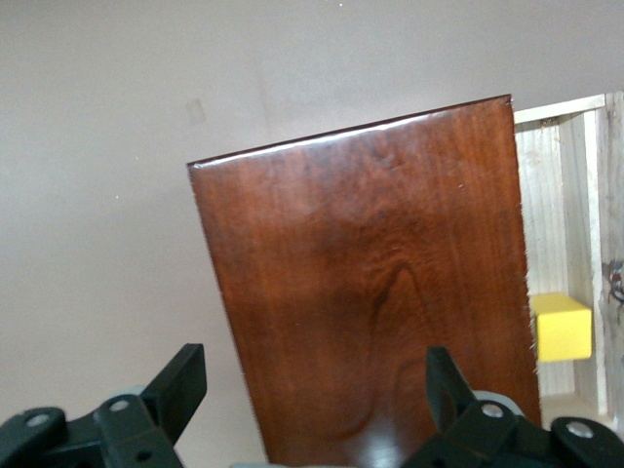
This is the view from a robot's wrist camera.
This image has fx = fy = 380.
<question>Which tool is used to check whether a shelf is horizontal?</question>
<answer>A spirit level</answer>
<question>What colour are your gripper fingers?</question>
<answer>My gripper fingers are black.</answer>
<question>distance camera the spot at column 418, row 142
Roughly is fine.</question>
<answer>~29cm.</answer>
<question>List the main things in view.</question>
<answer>Gripper fingers, wooden panel, pale wooden compartment, yellow block, plain wall</answer>
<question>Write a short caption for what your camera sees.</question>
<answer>A robot gripper faces a glossy wooden panel beside an open compartment with a block inside.</answer>
<question>Measure how far the block near column 563, row 327 and the point near column 556, row 195 are from each other. Roughly is fine.</question>
<answer>~20cm.</answer>
